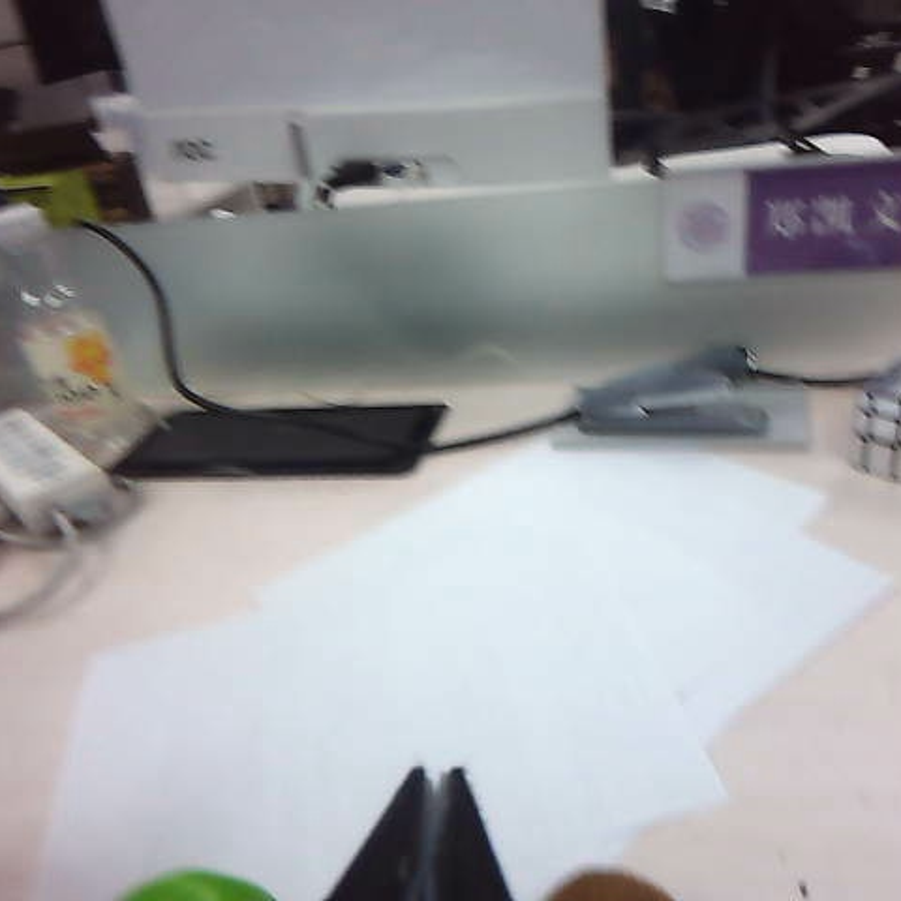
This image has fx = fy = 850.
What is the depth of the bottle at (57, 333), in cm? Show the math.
Actual span ≈ 6.5 cm
Edges: (22, 352), (97, 314)
Span in pixels = √((97 - 22)² + (352 - 314)²) = 84 px
Distance from the camera = focal length · actual span / span in pixels = 850 · 6.5 / 84 = 65.8 cm
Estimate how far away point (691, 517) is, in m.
0.54
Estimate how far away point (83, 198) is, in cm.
100.3
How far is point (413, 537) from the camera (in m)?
0.56
